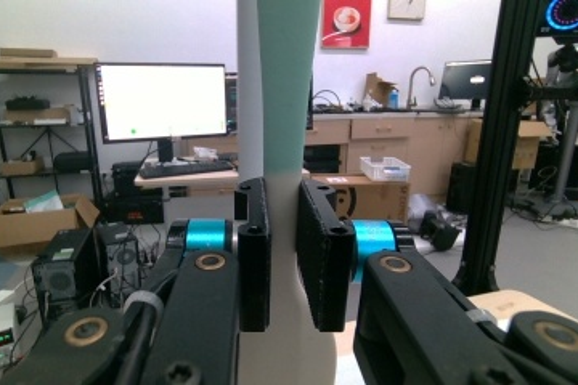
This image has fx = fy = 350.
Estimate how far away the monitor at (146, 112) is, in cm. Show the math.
Physical size: about 60.2 cm
Endpoints: (100, 112), (225, 112)
Apparent size = 225 - 100 = 125 px
Distance = focal length * physical size / apparent size = 350 * 60.2 / 125 = 168.6 cm
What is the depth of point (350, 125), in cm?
281.1
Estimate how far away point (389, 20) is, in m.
3.14
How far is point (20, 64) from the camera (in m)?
2.54
